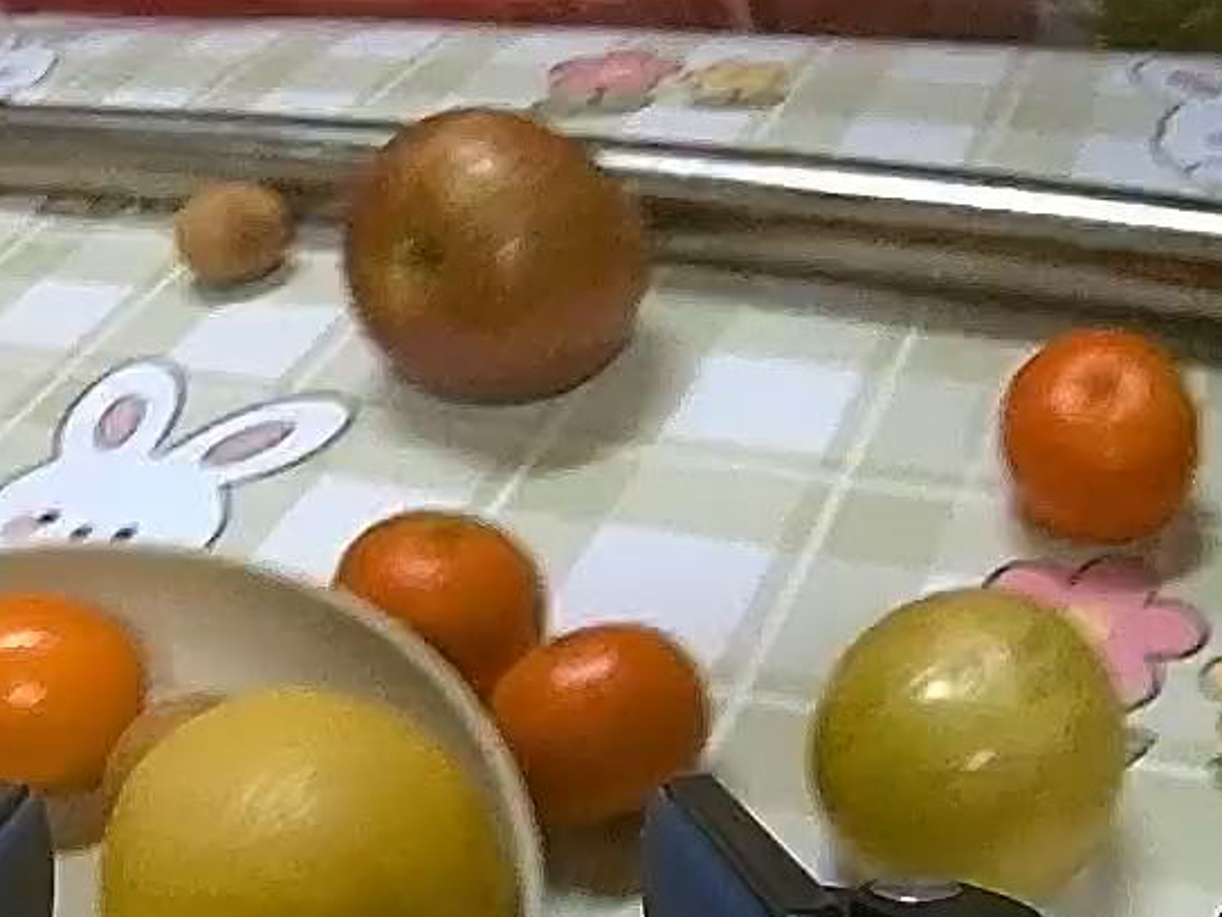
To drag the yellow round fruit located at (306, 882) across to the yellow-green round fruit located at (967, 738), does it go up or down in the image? up
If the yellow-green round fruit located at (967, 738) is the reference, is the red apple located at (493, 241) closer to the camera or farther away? farther
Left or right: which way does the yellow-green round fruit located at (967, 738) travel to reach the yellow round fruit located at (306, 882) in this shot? left
